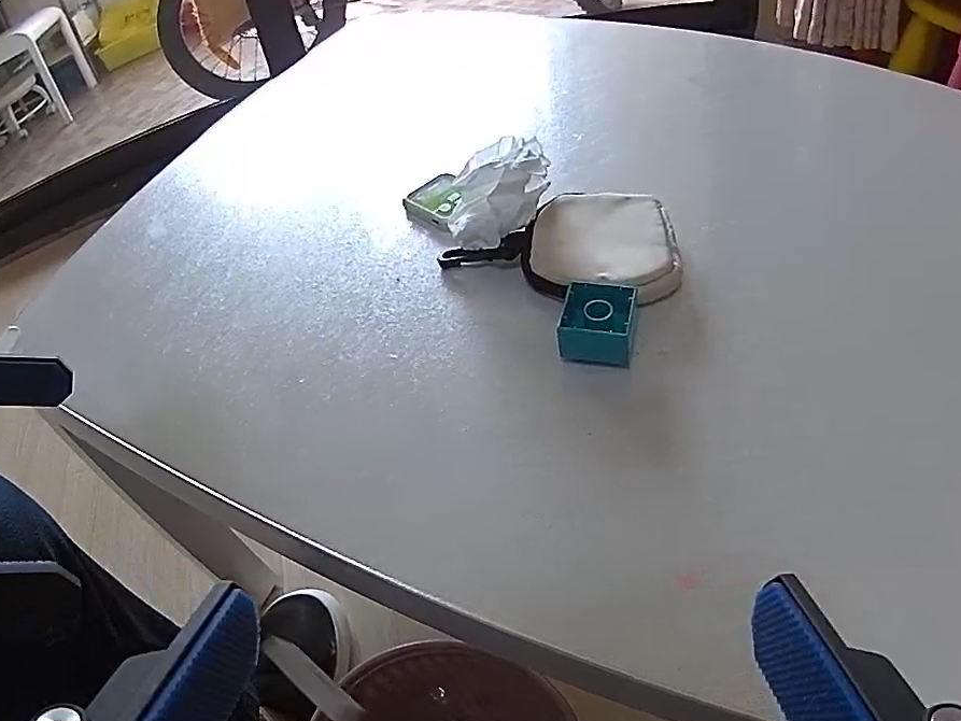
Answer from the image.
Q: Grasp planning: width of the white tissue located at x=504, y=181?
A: It's about 1.7 inches across.
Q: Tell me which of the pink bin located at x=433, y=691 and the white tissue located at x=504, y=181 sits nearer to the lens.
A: The closer one is the white tissue.
